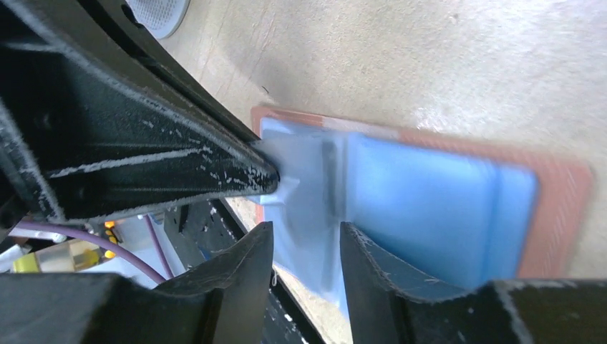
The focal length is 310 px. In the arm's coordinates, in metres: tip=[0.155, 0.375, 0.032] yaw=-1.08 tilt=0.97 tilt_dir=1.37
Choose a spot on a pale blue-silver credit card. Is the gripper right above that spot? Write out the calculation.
Pale blue-silver credit card: at (308, 179)
Where the gripper would land: (328, 222)
Gap right in the picture ≈ -0.009 m
Gap up in the picture ≈ 0.022 m
Picture right, in the arm's axes = (cos(yaw), sin(yaw)) = (cos(-1.08), sin(-1.08)) = (0.471, -0.882)
Picture up, in the arm's axes = (-sin(yaw), cos(yaw)) = (0.882, 0.471)
Move = gap right × picture right + gap up × picture up = -0.009 × (0.471, -0.882) + 0.022 × (0.882, 0.471) = (0.015, 0.018) m
Target = tip + move = (0.155, 0.375) + (0.015, 0.018) = (0.170, 0.393) m
Length of the move = √(0.015² + 0.018²) = 0.023 m
Lined up (within 0.02 m)? 0.023 ≥ 0.02, so no
